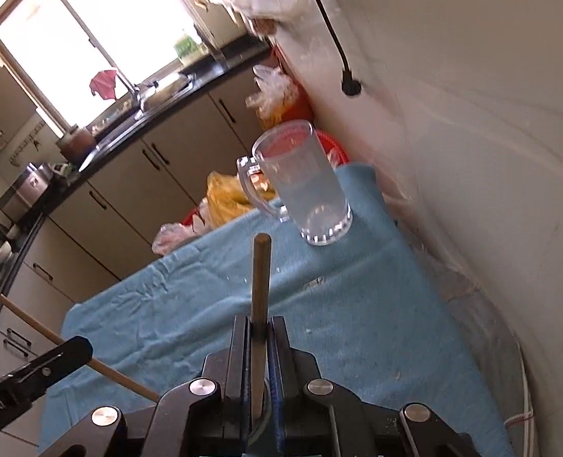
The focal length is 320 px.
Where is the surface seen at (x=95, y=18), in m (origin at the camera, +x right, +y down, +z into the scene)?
(-1.060, -1.288, 1.316)

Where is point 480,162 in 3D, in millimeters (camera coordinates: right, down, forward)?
(225, -76, 298)

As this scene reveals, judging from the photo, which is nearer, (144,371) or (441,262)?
(144,371)

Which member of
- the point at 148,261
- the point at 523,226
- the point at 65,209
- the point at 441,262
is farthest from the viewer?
the point at 148,261

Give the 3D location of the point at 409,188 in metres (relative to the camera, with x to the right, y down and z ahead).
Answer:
(0.261, -0.082, 0.601)

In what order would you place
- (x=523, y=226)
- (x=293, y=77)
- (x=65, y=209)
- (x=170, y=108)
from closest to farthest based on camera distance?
(x=523, y=226)
(x=293, y=77)
(x=170, y=108)
(x=65, y=209)

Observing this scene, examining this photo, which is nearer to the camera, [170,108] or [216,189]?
[216,189]

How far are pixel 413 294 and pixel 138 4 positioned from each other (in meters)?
1.97

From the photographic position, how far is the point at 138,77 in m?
1.62

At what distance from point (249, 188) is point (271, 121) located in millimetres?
808

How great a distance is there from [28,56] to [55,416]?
2104mm

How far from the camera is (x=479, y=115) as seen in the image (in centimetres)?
25.4

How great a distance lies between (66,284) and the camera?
130.8 centimetres

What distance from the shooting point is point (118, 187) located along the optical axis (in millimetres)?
1396

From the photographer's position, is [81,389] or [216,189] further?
[216,189]

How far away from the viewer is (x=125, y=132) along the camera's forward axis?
133.4 centimetres

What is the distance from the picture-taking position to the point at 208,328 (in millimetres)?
408

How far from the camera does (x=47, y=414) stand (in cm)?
40.3

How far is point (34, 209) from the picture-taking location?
134.2cm

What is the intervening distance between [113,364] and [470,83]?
62.1cm

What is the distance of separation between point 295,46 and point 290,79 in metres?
0.25

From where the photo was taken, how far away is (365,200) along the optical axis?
1.473ft

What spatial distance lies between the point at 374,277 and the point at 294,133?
19.9cm
